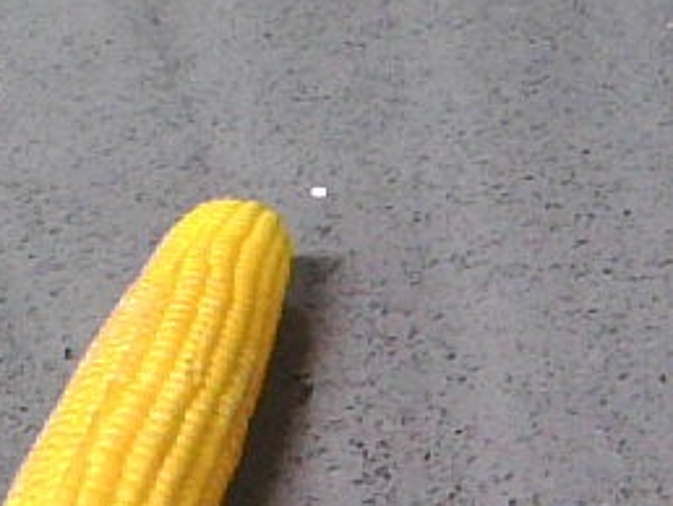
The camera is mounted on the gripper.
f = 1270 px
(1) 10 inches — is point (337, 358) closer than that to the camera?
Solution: No.
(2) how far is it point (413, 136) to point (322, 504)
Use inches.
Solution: 7.0
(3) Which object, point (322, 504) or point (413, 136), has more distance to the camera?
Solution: point (413, 136)
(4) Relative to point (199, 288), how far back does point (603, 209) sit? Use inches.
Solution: 2.4
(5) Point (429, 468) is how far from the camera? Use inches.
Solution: 14.0
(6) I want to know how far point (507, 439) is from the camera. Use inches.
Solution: 14.1
